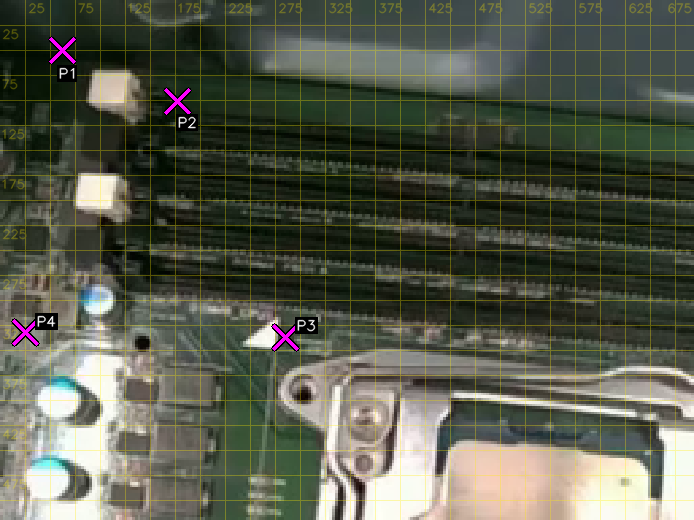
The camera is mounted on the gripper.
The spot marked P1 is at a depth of 20 cm.
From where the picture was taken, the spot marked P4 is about 19 cm away.
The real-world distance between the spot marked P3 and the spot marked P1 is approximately 7 cm.
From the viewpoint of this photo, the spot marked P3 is 19 cm away.
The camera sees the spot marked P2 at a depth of 20 cm.
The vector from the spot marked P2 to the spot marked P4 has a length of 5 cm.
